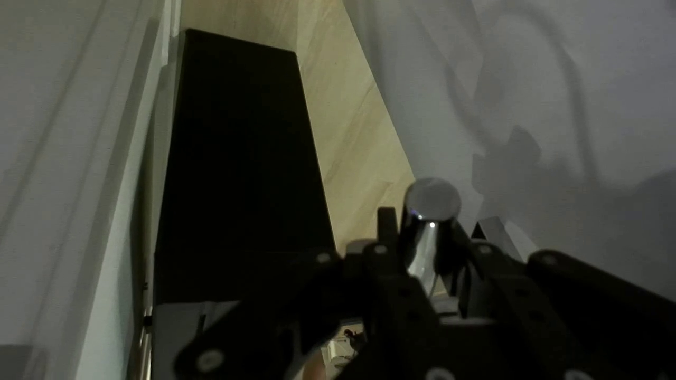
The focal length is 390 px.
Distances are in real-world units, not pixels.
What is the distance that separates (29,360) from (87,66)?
249 millimetres

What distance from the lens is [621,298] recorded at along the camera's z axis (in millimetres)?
102

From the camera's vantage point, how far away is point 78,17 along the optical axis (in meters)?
0.373

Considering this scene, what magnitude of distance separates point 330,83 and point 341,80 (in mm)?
38

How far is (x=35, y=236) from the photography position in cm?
22.9

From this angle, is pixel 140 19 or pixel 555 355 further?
pixel 140 19

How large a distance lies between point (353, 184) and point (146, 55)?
117.3cm

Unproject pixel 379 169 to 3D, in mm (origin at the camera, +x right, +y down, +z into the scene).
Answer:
(149, -88, 1510)

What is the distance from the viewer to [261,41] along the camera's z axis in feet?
3.561

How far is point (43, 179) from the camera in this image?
0.833 ft

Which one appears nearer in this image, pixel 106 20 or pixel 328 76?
pixel 106 20

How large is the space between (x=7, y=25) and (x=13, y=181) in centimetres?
18.9

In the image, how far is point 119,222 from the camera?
33.1cm

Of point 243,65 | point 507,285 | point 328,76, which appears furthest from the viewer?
point 328,76

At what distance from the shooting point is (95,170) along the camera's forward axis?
0.901ft

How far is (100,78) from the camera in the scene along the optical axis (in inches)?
13.10

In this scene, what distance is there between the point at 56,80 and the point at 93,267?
17.1 centimetres

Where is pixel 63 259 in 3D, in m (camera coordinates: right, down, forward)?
(-0.163, 0.040, 0.228)

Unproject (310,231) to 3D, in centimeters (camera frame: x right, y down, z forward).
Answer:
(-5.0, 6.6, 63.1)

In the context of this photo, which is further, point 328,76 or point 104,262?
point 328,76

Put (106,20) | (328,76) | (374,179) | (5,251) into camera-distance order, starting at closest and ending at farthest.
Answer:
1. (5,251)
2. (106,20)
3. (328,76)
4. (374,179)

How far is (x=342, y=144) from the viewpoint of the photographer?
1.396m

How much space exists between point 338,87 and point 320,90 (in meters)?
0.058
